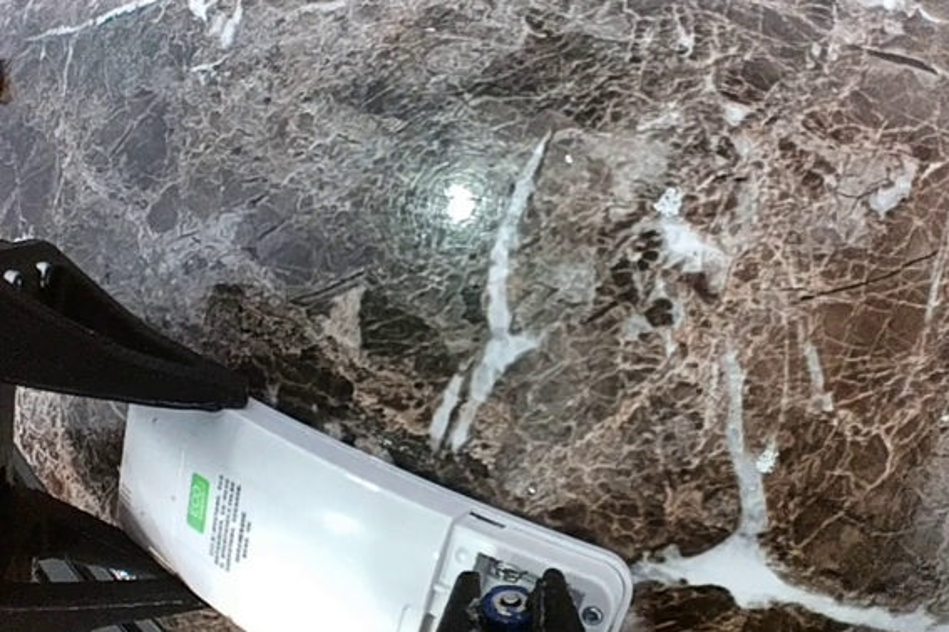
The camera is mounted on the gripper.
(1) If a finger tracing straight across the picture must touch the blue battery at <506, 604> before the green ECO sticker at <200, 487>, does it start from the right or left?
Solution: Right.
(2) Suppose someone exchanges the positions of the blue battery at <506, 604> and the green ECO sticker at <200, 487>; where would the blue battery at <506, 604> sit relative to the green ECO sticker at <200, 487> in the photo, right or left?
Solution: Left.
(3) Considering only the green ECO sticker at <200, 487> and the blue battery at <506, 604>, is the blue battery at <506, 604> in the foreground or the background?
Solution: The foreground.
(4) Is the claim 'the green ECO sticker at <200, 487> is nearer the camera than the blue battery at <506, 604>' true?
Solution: No.
